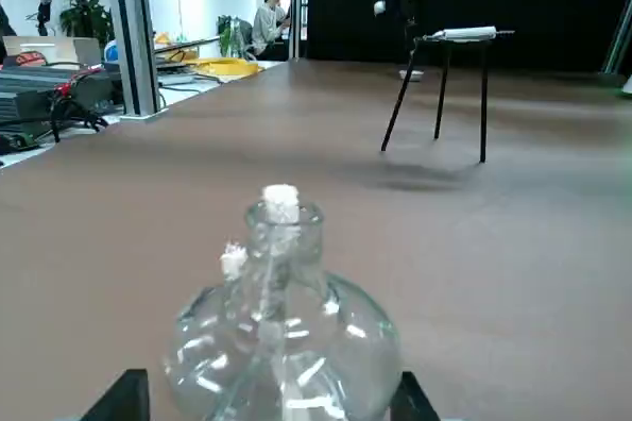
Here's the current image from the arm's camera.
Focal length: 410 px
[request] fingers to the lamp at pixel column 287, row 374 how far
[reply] 4.3 cm
